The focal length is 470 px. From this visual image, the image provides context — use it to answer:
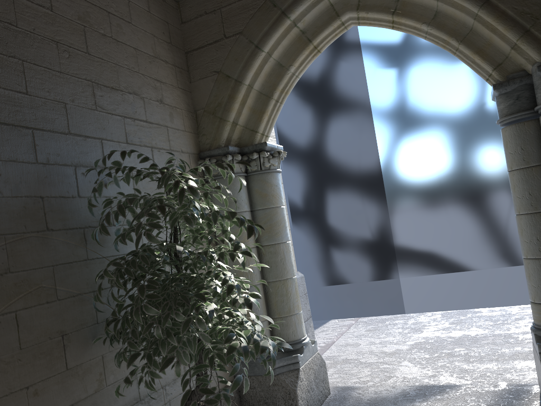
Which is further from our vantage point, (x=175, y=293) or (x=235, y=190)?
(x=235, y=190)

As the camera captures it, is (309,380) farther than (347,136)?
No

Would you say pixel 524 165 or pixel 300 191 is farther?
pixel 300 191

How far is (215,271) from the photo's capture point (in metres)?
1.84

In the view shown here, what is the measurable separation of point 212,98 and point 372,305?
21.8ft

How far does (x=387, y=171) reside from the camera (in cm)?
433

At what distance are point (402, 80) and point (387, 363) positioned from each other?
248 cm

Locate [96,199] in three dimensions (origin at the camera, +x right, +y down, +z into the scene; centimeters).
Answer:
(-73, -11, 197)

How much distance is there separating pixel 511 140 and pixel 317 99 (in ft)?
7.96

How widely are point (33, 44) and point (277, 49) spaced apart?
1.39 meters

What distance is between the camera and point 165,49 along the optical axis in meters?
2.78

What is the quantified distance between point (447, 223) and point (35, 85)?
3.42 m

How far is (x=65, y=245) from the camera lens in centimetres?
189

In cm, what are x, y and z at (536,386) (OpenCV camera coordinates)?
(160, 97, 282)

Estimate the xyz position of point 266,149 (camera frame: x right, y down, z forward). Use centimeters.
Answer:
(-2, -47, 294)

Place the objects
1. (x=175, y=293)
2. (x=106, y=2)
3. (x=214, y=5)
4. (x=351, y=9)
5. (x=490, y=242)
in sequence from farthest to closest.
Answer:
(x=490, y=242)
(x=214, y=5)
(x=351, y=9)
(x=106, y=2)
(x=175, y=293)

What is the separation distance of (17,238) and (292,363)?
1.75 meters

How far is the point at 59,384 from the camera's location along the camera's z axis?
177 centimetres

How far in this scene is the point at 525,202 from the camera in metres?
2.38

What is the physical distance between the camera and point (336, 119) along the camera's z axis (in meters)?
4.50

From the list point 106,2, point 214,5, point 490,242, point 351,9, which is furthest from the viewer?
point 490,242

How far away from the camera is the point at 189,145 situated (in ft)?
9.37

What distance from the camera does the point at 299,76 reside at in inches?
115
